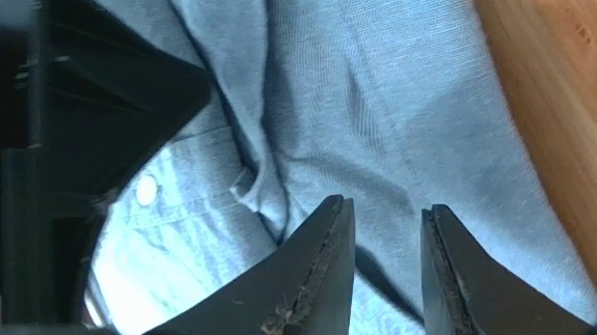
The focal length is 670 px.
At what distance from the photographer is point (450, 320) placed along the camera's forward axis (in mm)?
83

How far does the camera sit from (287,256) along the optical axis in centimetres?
10.7

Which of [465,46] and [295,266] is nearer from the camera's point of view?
[295,266]

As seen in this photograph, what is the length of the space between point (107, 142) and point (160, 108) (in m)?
0.020

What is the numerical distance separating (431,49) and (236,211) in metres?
0.105

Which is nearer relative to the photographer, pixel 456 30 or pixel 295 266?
pixel 295 266

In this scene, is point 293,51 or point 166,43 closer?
point 293,51

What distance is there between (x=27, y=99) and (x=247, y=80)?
6.1 centimetres

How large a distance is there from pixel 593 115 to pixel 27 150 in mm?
127

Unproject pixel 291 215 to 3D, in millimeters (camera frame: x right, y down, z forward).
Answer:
(-1, 16, 227)

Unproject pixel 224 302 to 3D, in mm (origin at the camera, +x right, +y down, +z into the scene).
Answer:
(-9, 18, 90)

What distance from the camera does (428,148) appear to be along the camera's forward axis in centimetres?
16.6

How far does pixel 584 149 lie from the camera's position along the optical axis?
0.454 feet

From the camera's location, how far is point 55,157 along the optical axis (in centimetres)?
18.2

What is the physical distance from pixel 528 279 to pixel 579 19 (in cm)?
6.7

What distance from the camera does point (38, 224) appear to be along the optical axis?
6.23 inches

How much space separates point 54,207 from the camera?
16.9 cm

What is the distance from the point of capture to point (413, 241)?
192mm

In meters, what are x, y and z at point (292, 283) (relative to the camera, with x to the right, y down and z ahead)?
(0.000, 0.016, 0.096)

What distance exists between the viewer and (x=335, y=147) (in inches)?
7.78

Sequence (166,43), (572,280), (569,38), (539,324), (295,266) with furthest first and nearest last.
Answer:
(166,43), (572,280), (569,38), (295,266), (539,324)

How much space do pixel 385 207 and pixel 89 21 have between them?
98 mm

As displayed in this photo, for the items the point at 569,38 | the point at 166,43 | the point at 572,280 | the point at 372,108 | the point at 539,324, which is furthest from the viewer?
the point at 166,43
